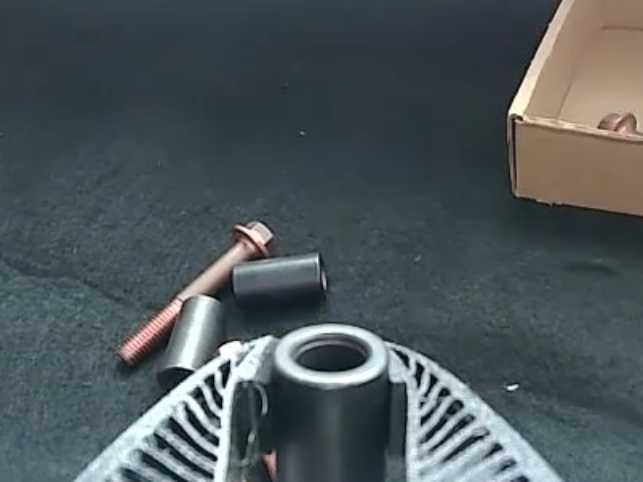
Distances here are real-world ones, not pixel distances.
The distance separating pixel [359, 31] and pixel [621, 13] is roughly 16 cm.
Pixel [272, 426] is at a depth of 12 cm.
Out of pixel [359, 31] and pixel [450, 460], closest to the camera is pixel [450, 460].
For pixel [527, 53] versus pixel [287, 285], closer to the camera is pixel [287, 285].
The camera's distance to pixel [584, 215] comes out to 30 cm.
